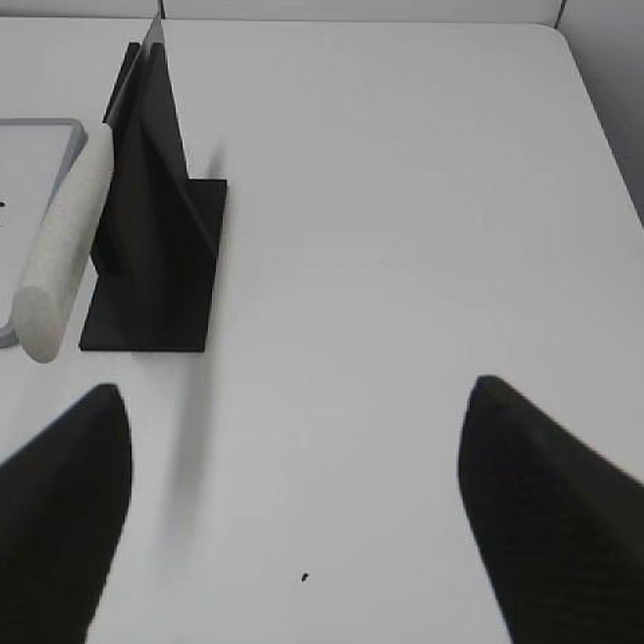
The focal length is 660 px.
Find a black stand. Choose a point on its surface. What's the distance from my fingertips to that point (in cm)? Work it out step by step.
Where the fingertips would meet: pixel (299, 435), depth ≈ 12.1 cm
Black stand: pixel (156, 248), depth ≈ 40.1 cm
Forward = object depth − fingertip depth = 40.1 − 12.1 = 28.0 cm
Right of the fingertips ≈ -9.0 cm
Down from the fingertips ≈ -5.5 cm
Straight-line distance = √(forward² + right² + down²) = √(28.0² + (-9.0)² + (-5.5)²) = 29.9 cm
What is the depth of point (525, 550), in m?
0.094
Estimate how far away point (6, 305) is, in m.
0.425
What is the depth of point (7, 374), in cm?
40.0
